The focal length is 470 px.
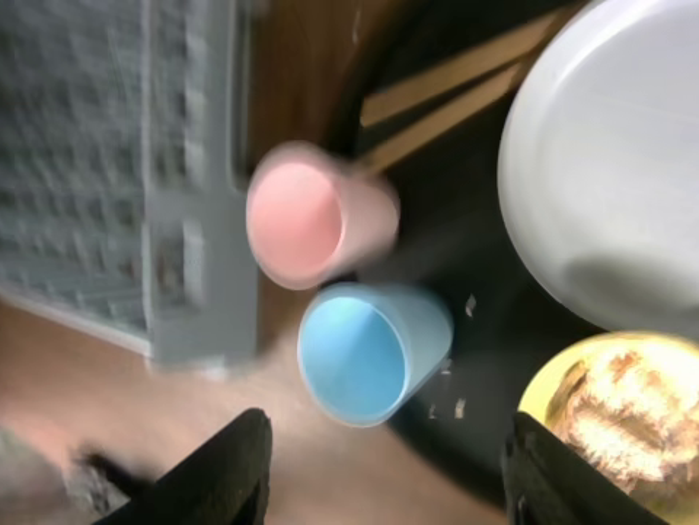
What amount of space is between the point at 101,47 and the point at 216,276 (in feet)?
0.983

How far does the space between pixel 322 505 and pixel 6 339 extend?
67.6cm

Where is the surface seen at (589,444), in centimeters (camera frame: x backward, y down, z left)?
(-25.5, 10.2, -13.5)

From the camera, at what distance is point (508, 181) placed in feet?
0.930

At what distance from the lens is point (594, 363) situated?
0.839 ft

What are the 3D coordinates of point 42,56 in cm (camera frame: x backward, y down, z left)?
(-57.4, -24.1, 35.7)

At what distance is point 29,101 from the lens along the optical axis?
60.8 centimetres

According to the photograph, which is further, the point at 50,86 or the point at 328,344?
the point at 50,86

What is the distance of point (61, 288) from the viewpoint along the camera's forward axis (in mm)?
614

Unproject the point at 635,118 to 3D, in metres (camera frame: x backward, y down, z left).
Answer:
(-0.250, -0.080, -0.159)

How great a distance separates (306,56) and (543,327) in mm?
284

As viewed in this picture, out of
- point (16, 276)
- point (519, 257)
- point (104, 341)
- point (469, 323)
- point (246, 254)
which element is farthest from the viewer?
point (16, 276)

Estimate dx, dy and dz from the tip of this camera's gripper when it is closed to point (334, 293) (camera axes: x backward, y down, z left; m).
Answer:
(-0.186, -0.016, 0.015)

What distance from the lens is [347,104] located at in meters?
0.363

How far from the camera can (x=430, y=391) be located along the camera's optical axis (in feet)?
1.123

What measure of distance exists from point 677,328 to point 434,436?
177 millimetres

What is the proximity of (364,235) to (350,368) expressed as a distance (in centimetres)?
8.6

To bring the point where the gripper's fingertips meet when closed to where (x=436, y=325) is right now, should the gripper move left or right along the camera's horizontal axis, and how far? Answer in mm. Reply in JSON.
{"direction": "right", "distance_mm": 50}

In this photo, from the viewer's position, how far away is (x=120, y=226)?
536 millimetres

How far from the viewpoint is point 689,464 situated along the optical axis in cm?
23.3

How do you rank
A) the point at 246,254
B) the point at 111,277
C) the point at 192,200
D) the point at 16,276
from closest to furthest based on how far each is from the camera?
the point at 192,200
the point at 246,254
the point at 111,277
the point at 16,276

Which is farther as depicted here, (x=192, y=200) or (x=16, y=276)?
(x=16, y=276)

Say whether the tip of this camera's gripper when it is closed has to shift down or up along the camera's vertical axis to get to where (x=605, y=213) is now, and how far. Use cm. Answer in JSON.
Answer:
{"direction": "up", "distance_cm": 6.3}

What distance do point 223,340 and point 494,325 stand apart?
0.751 feet

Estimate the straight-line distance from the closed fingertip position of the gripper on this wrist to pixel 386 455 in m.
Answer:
0.304

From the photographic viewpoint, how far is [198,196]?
0.379 meters

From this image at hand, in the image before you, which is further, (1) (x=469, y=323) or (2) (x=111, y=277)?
(2) (x=111, y=277)
